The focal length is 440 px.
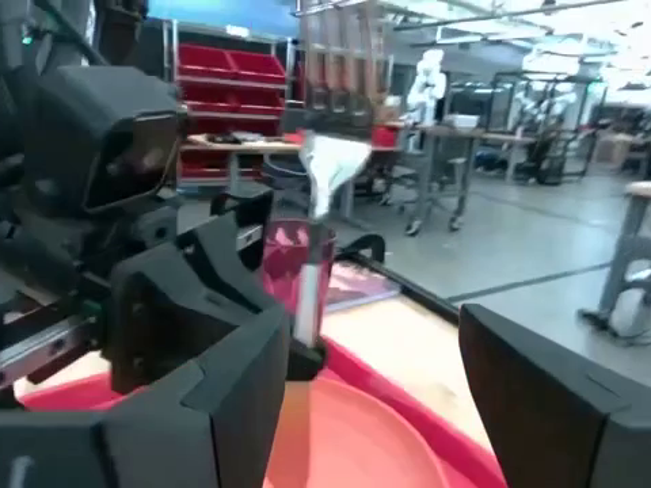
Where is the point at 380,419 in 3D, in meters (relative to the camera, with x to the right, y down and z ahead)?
(0.046, 0.146, 0.363)

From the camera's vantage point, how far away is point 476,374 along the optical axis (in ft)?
0.306

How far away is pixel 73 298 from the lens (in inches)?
6.08

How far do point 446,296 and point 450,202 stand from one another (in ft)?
6.020

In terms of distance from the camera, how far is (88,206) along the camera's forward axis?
0.530 feet

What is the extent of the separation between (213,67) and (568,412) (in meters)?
4.021

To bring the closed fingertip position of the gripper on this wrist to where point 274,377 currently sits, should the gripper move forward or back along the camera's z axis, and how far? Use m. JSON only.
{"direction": "back", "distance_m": 0.021}

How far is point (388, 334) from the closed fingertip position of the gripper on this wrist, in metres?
0.468

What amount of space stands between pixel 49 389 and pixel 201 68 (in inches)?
145.86

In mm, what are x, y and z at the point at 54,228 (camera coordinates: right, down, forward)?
(-101, -6, 164)

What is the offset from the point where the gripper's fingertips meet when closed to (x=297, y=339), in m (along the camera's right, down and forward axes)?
(-0.022, 0.017, 0.054)

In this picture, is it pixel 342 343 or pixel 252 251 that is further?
pixel 342 343

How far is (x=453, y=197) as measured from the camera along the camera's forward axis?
4.200 meters

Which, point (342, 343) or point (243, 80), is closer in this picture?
point (342, 343)

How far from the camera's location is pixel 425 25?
16.367 feet

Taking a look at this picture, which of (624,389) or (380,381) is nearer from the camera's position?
(624,389)

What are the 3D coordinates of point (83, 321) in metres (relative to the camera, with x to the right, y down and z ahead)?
(-0.084, 0.027, 0.153)

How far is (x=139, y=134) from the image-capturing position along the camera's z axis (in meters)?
0.158

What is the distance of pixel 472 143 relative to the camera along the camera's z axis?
3889 mm

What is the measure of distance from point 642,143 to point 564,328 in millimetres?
3770

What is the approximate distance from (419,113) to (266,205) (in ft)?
11.838

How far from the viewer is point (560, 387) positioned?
0.215 ft

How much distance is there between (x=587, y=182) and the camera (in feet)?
17.616

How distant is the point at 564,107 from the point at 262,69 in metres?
3.676

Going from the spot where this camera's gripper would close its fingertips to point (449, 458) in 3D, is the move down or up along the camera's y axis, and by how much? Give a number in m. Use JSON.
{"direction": "down", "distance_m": 0.159}

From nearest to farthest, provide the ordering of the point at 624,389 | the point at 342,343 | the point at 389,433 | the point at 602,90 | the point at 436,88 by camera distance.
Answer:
the point at 624,389 → the point at 389,433 → the point at 342,343 → the point at 436,88 → the point at 602,90

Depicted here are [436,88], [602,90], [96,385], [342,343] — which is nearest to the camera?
[96,385]
